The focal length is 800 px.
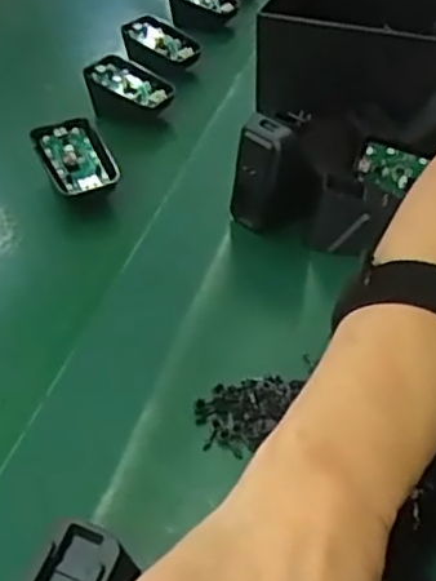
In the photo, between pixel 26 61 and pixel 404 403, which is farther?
pixel 26 61

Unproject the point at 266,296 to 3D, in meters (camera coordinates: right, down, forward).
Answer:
(0.029, 0.003, 0.478)

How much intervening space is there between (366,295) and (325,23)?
0.312 meters

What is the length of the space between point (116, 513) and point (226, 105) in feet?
1.266

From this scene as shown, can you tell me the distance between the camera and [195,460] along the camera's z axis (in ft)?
1.203

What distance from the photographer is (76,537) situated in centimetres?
29.7

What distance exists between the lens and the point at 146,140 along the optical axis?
0.634 metres

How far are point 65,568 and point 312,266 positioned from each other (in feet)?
0.809

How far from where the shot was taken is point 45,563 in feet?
0.943

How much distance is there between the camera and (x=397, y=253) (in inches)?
12.61

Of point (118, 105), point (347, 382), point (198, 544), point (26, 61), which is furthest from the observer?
point (26, 61)

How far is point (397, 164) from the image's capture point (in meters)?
0.505

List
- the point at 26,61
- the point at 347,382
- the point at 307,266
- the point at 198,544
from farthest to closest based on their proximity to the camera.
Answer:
1. the point at 26,61
2. the point at 307,266
3. the point at 347,382
4. the point at 198,544

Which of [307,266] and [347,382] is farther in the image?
[307,266]

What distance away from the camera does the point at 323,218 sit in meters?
0.479

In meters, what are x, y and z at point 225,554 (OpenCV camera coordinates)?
(0.002, 0.083, 0.250)

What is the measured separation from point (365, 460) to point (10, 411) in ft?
0.669

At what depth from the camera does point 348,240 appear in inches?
18.93

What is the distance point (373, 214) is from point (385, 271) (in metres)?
0.175

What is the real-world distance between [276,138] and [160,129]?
19.2 cm

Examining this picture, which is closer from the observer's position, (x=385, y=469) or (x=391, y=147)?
(x=385, y=469)

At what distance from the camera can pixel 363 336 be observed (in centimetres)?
29.7

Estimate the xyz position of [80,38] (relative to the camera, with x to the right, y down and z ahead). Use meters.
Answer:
(-0.156, -0.288, 0.920)
